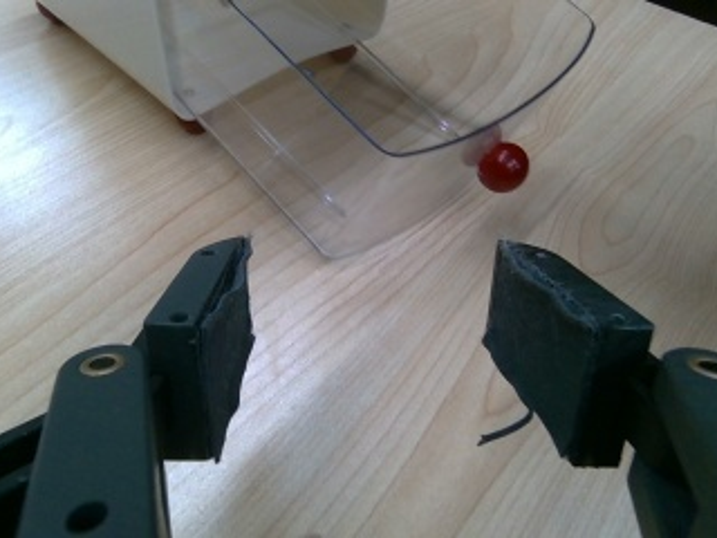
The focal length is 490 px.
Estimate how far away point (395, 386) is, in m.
0.148
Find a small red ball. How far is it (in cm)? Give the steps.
Position in the image: (505, 162)
Edge pixels: (486, 186), (521, 151)
Apparent span = sqrt((521 - 486)**2 + (186 - 151)**2) = 49 px
Physical span ~ 1.6 cm
Distance = focal length * physical span / apparent span = 490 * 1.6 / 49 = 16.0 cm
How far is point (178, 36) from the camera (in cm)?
16.7
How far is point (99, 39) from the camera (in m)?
0.203
